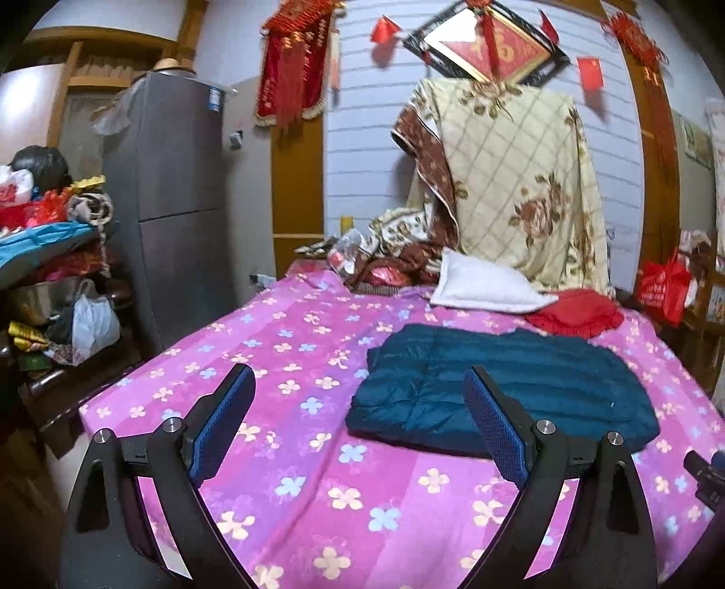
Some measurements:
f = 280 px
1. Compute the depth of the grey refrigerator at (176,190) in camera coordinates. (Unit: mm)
1022
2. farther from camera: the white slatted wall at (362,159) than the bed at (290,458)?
yep
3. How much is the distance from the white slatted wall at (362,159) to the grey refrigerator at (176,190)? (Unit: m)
0.924
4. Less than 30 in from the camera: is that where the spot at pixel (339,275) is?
nope
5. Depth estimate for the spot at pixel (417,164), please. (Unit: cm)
107.4
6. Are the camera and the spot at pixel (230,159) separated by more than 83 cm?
yep
